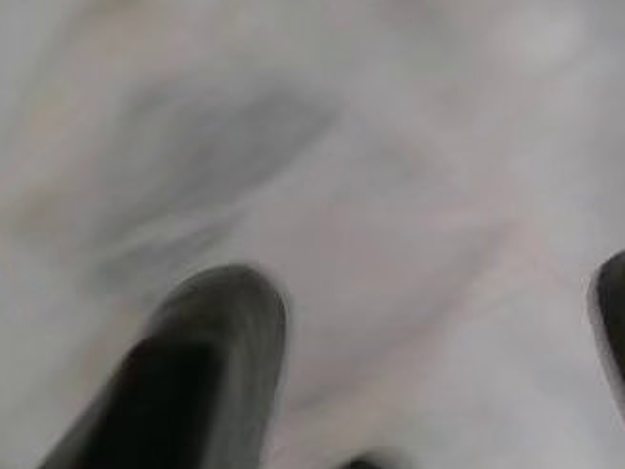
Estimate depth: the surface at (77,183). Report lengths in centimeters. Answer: About 74.7 centimeters
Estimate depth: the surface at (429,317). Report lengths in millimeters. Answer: About 666 millimeters
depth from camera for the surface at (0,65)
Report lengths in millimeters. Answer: About 784 millimeters
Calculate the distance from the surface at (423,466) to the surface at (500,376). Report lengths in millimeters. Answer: About 101 millimeters
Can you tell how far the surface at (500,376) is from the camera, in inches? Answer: About 25.9 inches
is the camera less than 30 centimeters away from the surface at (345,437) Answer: No
